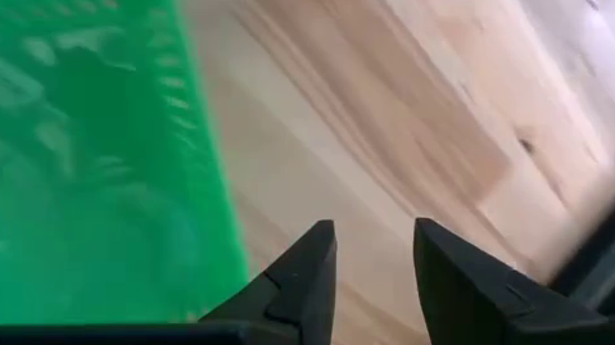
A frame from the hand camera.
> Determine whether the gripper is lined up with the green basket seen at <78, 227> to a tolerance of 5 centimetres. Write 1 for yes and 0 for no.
0
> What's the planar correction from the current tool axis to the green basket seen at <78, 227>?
left 11.9 centimetres, then down 2.9 centimetres
